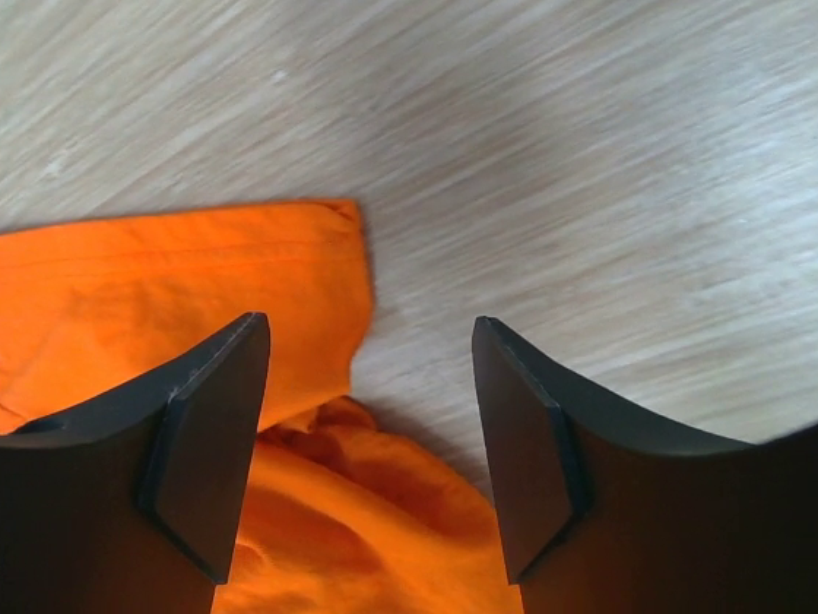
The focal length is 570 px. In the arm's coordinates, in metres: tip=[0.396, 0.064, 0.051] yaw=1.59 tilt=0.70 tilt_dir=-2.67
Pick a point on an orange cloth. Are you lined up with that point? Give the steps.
Orange cloth: pixel (357, 522)
Spot straight below the gripper: (408, 292)
Error right in the image ≈ -0.007 m
Error up in the image ≈ -0.070 m
Image right, in the arm's axes = (cos(yaw), sin(yaw)) = (cos(1.59), sin(1.59)) = (-0.019, 1.000)
Image up, in the arm's axes = (-sin(yaw), cos(yaw)) = (-1.000, -0.019)
Move = error right * image right + error up * image up = -0.007 * (-0.019, 1.000) + (-0.070) * (-1.000, -0.019) = (0.070, -0.006) m
New position = tip + move = (0.396, 0.064) + (0.070, -0.006) = (0.466, 0.058) m
Distance to move = sqrt(0.070^2 + (-0.006)^2) = 0.070 m
Lined up (within 0.02 m)? 0.070 >= 0.02, so no
